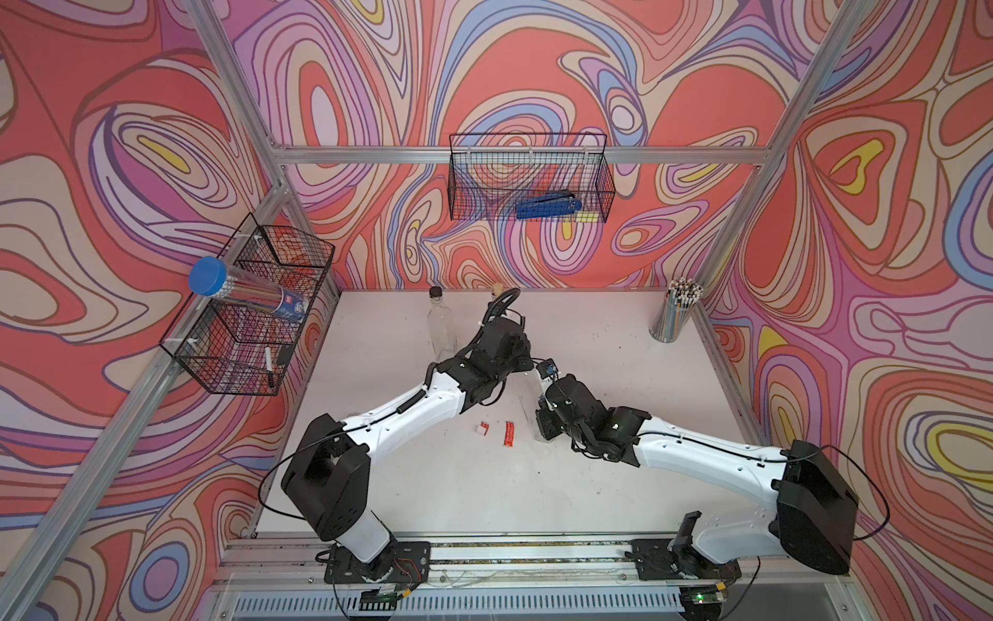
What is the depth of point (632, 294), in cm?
126.1
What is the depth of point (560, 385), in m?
0.65
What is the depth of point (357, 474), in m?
0.42
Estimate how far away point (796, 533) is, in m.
0.43
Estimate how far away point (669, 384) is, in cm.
102.1
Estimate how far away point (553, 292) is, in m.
1.26
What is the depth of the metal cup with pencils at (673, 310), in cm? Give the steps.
Edges: (656, 340), (690, 279)
Actual span ≈ 19.6 cm
Apparent span = √((690 − 656)² + (340 − 279)²) = 70 px
Focal length ≈ 380 px
Depth = focal length × actual span ÷ apparent span = 380 × 19.6 ÷ 70 = 106.4 cm
